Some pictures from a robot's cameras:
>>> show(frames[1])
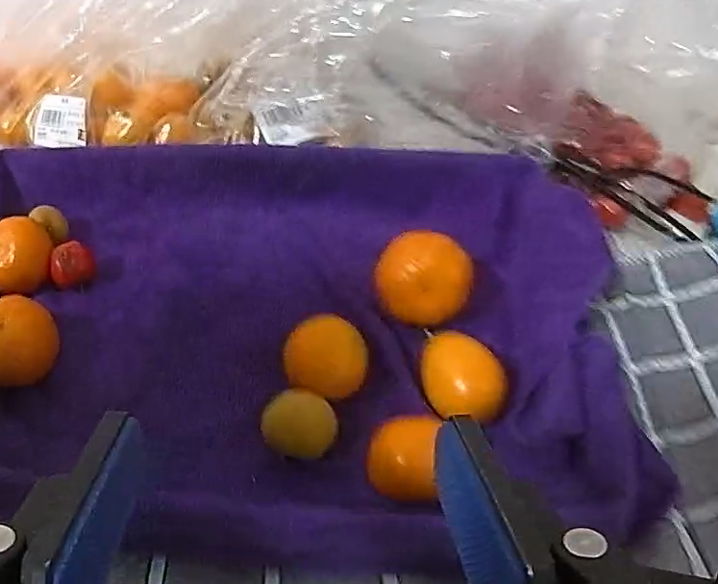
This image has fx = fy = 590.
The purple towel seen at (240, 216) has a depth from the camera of 0.317 m.
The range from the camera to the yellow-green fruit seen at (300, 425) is 0.216 m.
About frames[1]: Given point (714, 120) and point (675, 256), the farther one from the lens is point (714, 120).
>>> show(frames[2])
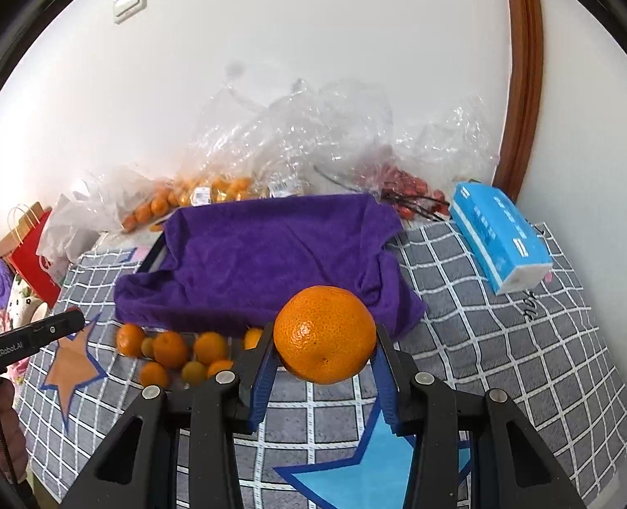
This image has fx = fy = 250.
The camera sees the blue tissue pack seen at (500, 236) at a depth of 0.231 m.
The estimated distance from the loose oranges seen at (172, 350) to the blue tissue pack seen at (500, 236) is 0.372 m.
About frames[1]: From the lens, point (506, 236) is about 0.302 m away.
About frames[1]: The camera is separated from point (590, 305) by 0.244 m.
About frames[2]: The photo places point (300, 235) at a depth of 0.352 m.
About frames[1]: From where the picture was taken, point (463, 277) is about 0.252 m away.
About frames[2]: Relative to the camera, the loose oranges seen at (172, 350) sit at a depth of 0.213 m.
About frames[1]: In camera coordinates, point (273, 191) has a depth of 0.318 m.
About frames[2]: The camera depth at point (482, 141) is 0.326 m.
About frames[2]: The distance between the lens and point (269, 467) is 0.147 m.
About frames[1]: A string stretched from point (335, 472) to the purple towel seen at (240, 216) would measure 0.157 m.
